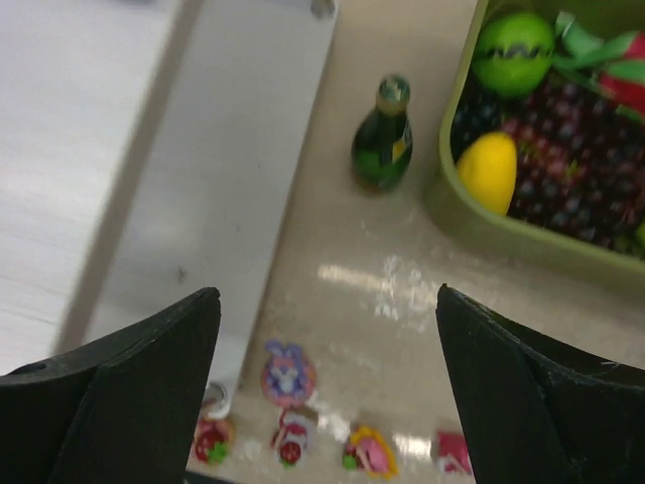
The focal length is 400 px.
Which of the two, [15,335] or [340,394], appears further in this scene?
[340,394]

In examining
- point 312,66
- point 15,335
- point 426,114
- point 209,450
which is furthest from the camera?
point 426,114

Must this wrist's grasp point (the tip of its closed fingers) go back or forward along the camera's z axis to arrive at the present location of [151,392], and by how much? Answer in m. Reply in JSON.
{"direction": "back", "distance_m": 0.056}

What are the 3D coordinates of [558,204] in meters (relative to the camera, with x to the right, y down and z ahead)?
(0.241, -0.046, 0.414)

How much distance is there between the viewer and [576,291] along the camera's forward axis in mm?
469

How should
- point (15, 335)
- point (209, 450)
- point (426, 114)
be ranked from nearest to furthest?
point (15, 335) < point (209, 450) < point (426, 114)

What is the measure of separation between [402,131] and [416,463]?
0.36 meters

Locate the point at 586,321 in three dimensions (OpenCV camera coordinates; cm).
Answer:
(30.1, 8.6, 46.2)

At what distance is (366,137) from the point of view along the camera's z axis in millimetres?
387

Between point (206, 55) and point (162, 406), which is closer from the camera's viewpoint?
point (162, 406)

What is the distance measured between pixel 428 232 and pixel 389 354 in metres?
0.15

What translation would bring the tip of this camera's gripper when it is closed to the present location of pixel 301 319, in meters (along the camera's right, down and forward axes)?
(-0.033, 0.067, 0.326)

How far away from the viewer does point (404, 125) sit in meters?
0.37

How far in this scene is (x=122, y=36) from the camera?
15.4 cm

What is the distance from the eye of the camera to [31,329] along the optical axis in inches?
5.26

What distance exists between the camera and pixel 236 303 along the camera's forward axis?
41.6 centimetres

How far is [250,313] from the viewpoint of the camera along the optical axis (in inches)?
16.29

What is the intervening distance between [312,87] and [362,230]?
0.18 meters

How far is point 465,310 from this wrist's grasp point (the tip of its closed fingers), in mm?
52

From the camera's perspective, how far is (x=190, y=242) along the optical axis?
0.43 meters

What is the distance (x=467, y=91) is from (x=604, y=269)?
9.46 inches

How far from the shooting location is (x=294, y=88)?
0.46 m

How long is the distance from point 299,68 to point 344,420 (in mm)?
412

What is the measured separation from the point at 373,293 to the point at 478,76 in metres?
0.27

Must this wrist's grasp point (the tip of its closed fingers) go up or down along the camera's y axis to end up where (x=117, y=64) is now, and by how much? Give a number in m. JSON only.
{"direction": "up", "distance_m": 0.089}

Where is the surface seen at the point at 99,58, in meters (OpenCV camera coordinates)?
(-0.090, -0.074, 0.153)
